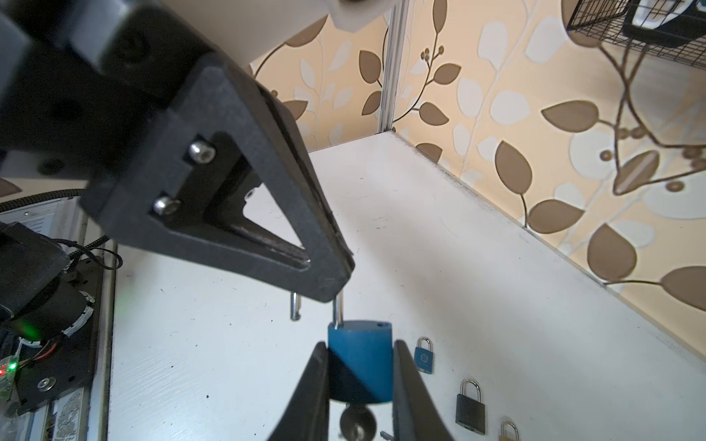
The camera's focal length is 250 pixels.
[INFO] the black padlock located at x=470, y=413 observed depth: 0.29 metres
